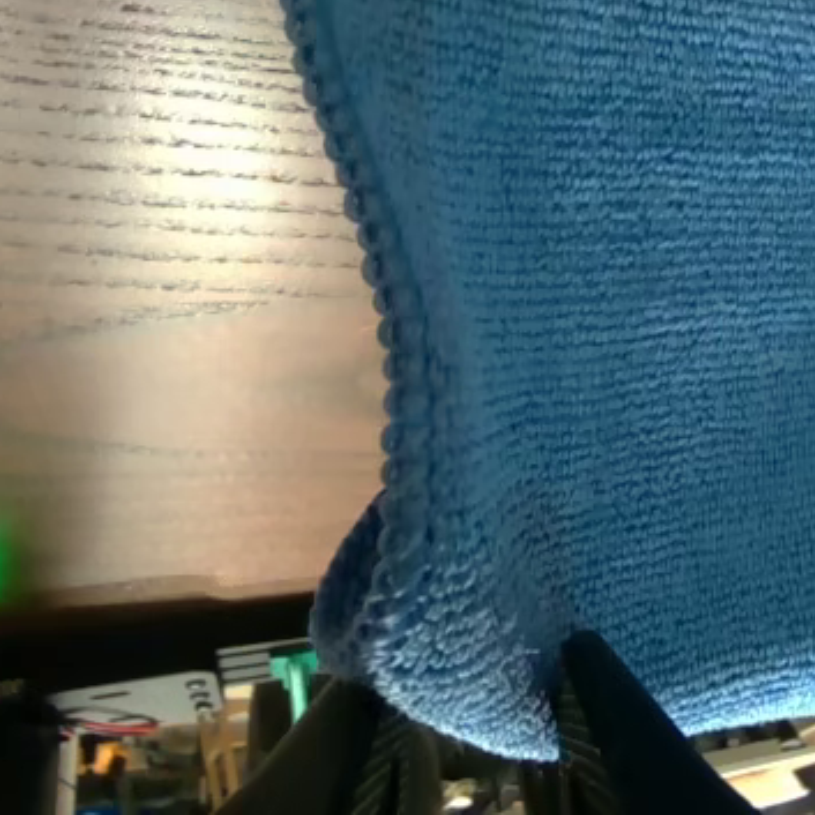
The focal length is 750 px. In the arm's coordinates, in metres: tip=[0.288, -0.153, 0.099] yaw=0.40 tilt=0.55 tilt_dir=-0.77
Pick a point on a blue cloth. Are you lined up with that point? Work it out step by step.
Blue cloth: pixel (779, 222)
Where the gripper would land: (463, 666)
Error right in the image ≈ 0.079 m
Error up in the image ≈ -0.001 m
Image right, in the arm's axes = (cos(yaw), sin(yaw)) = (cos(0.40), sin(0.40)) = (0.921, 0.389)
Image up, in the arm's axes = (-sin(yaw), cos(yaw)) = (-0.389, 0.921)
Move = error right · image right + error up · image up = 0.079 · (0.921, 0.389) + (-0.001) · (-0.389, 0.921) = (0.073, 0.030) m
New position = tip + move = (0.288, -0.153) + (0.073, 0.030) = (0.361, -0.123) m
Length of the move = √(0.073² + 0.030²) = 0.079 m
Lined up (within 0.02 m)? 0.079 ≥ 0.02, so no
